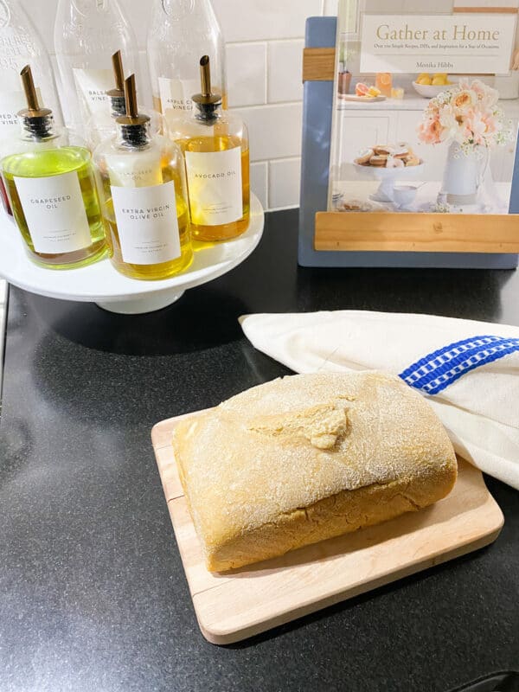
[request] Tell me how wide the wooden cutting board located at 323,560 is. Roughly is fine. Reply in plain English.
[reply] My estimate is 24 cm.
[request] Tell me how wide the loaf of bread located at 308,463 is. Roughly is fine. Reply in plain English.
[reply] My estimate is 12 cm.
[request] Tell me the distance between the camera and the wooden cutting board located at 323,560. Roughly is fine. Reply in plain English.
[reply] About 70 cm.
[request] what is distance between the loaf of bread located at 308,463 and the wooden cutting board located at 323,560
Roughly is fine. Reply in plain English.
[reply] Around 8 cm, point to point.
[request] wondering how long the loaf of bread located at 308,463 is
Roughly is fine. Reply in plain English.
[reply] 20 cm or so.
